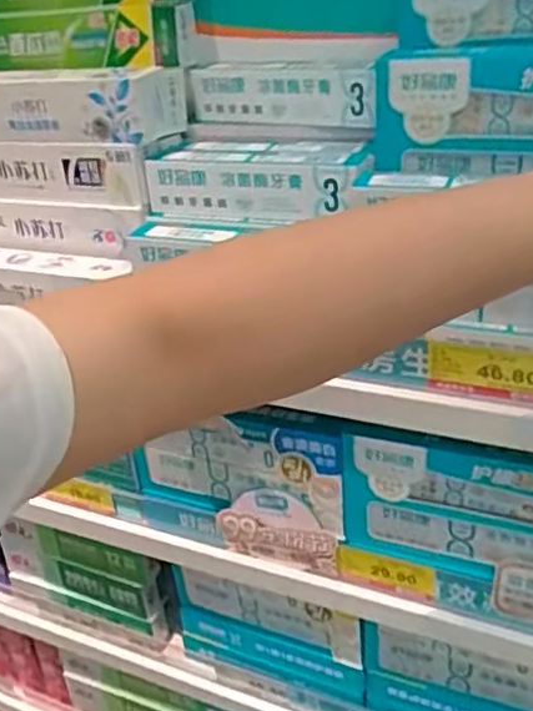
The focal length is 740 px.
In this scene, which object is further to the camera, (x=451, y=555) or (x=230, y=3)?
(x=230, y=3)

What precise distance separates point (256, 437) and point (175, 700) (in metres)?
0.469

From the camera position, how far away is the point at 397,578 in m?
0.670

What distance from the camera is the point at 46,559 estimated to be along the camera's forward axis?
36.17 inches

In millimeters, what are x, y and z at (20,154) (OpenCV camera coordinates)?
(-235, -193, 697)

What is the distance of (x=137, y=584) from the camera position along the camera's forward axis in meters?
0.867

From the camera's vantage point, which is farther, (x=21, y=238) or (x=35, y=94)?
(x=21, y=238)

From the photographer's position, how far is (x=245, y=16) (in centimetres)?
73.1

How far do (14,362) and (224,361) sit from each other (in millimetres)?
116

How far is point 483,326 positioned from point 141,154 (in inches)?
12.68

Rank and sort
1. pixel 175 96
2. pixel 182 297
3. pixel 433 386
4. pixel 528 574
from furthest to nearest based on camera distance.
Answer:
pixel 175 96 > pixel 528 574 > pixel 433 386 > pixel 182 297

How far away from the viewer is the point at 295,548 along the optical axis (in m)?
0.697

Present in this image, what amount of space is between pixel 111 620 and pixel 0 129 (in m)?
0.588

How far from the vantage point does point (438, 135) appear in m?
0.581

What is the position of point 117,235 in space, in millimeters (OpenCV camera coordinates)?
(-139, -112, 684)

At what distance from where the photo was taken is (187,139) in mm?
709

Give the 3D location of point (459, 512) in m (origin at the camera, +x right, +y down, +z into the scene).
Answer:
(0.159, 0.129, 0.623)

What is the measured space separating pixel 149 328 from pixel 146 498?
1.436 feet

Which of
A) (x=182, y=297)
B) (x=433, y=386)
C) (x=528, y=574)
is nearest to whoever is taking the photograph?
(x=182, y=297)

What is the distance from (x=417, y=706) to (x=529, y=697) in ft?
0.382

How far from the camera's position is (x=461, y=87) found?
0.562 m

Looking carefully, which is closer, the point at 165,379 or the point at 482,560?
the point at 165,379

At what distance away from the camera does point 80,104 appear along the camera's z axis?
64.1 centimetres
